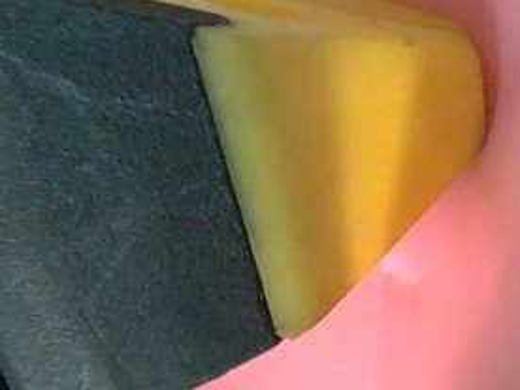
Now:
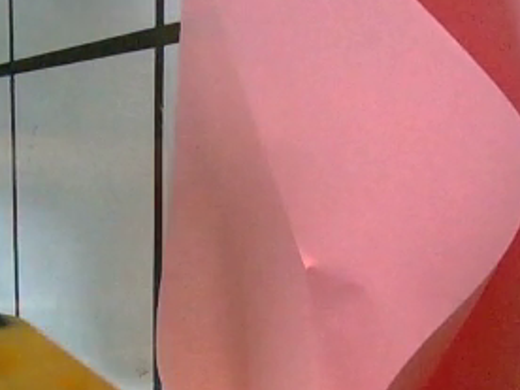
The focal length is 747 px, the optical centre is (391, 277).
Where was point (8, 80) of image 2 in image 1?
out of view
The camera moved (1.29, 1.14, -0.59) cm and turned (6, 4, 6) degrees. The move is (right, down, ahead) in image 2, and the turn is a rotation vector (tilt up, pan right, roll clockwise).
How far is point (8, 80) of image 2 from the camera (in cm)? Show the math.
In image 1: out of view, so can't triangulate
Depth ≈ 22.4 cm
